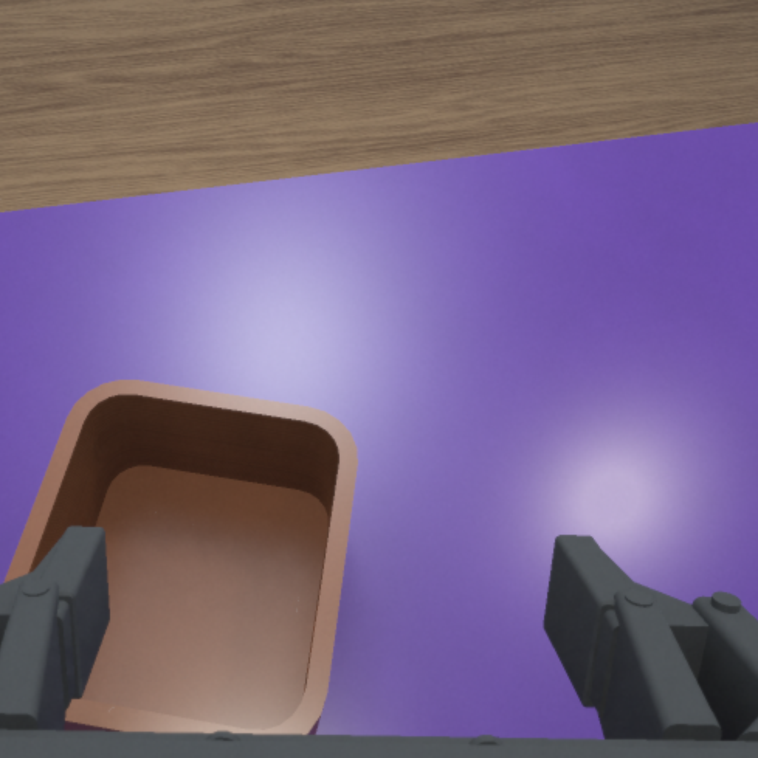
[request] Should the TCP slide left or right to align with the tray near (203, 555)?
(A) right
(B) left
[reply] (B) left
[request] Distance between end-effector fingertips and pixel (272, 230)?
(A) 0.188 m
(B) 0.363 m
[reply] (A) 0.188 m
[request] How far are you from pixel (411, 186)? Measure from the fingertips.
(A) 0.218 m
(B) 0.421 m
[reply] (A) 0.218 m
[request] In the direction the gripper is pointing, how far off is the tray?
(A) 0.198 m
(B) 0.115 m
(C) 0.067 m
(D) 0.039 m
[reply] (C) 0.067 m
